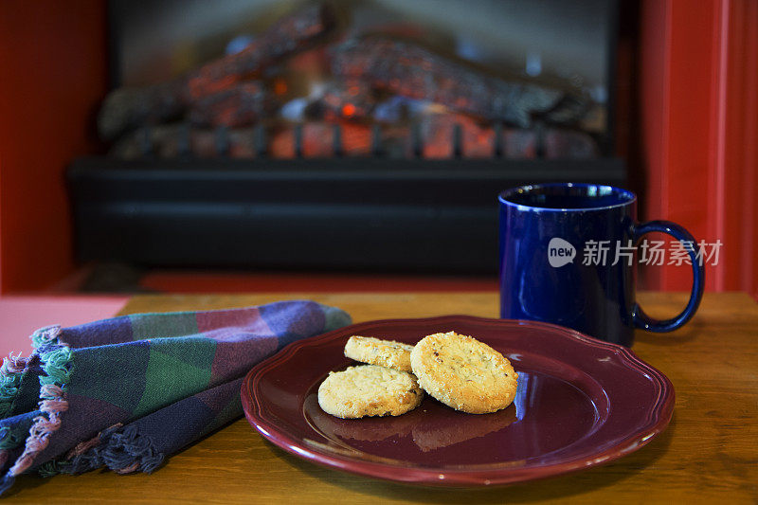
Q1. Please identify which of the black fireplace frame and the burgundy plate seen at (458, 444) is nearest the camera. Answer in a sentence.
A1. Of the black fireplace frame and the burgundy plate seen at (458, 444), the lower depth value goes to the burgundy plate.

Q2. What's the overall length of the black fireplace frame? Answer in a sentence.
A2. Based on the photo, the length of the black fireplace frame is estimated at 68.8 cm.

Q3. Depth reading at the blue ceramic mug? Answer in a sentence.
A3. The image puts the blue ceramic mug at a depth of 72.3 cm.

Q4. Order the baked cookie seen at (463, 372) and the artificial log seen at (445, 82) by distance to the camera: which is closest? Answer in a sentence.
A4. Of the baked cookie seen at (463, 372) and the artificial log seen at (445, 82), the one in front from the camera's view is the baked cookie.

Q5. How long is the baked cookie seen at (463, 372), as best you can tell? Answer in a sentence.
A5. Tip to tip, the baked cookie seen at (463, 372) measures about 5.8 cm.

